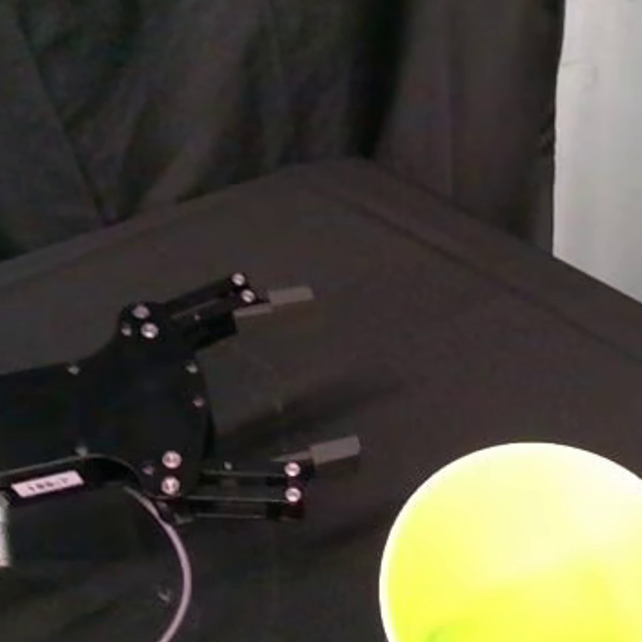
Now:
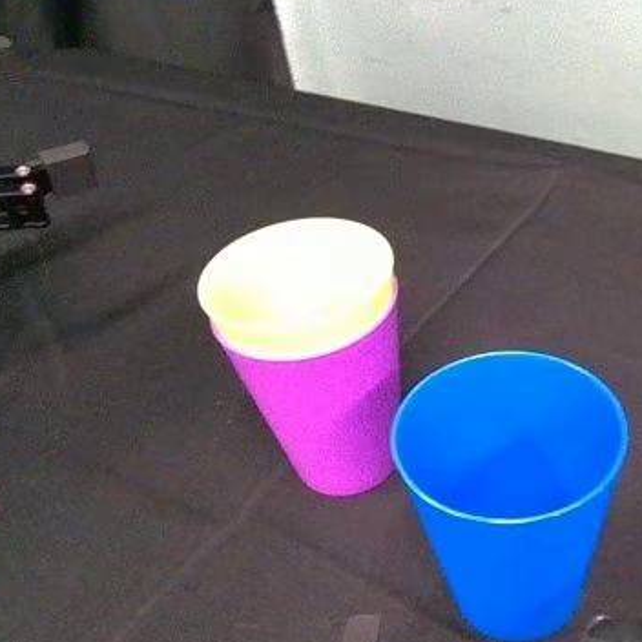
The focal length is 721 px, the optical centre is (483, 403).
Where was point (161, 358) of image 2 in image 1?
[371, 618]
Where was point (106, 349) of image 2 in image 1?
[321, 585]
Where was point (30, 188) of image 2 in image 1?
[294, 494]
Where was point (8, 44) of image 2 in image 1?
[308, 293]
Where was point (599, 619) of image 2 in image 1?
out of view
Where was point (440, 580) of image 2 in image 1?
out of view
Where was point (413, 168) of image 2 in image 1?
out of view
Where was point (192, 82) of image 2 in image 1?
[461, 227]
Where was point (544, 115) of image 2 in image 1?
out of view
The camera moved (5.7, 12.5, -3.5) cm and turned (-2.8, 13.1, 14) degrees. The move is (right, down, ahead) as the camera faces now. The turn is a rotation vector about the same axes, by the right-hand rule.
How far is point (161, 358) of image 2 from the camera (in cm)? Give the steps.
In image 1: (371, 618)
Lens distortion: small
Corrected for the turn = (371, 618) rotated by (2.8, -13.1, -14) degrees = (253, 633)
Disparity in y = 633 - 358 = 275 px
Pixels from centre = 633 - 403 = 230 px
Depth = (focal length * move down - pixels from centre * move ahead) / disparity = (721 * 12.5 - 230 * (-3.5)) / 275 = (9012.5 - (-805)) / 275 = 9817.5 / 275 = 35.7 cm
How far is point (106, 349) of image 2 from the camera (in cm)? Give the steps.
In image 1: (321, 585)
Lens distortion: small
Corrected for the turn = (321, 585) rotated by (2.8, -13.1, -14) degrees = (190, 617)
Disparity in y = 617 - 349 = 268 px
Pixels from centre = 617 - 403 = 214 px
Depth = (focal length * move down - pixels from centre * move ahead) / disparity = (721 * 12.5 - 214 * (-3.5)) / 268 = (9012.5 - (-749)) / 268 = 9761.5 / 268 = 36.4 cm
